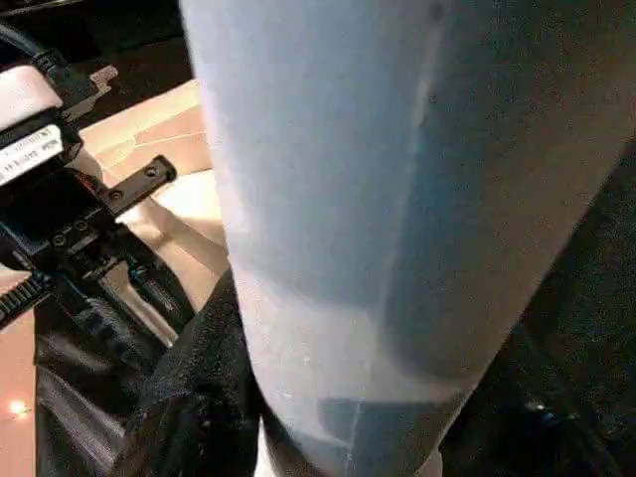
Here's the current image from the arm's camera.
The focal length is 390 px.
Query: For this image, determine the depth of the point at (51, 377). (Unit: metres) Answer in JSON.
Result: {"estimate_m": 0.210}
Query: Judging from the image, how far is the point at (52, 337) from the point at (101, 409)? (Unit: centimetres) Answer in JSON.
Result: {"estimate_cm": 6.5}
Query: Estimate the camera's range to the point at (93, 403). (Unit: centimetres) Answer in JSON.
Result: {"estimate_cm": 20.0}
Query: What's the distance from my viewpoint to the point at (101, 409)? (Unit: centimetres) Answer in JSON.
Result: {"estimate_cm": 19.8}
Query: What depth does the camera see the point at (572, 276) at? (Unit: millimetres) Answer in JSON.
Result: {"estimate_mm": 232}
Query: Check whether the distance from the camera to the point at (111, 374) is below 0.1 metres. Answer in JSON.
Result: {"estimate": false}
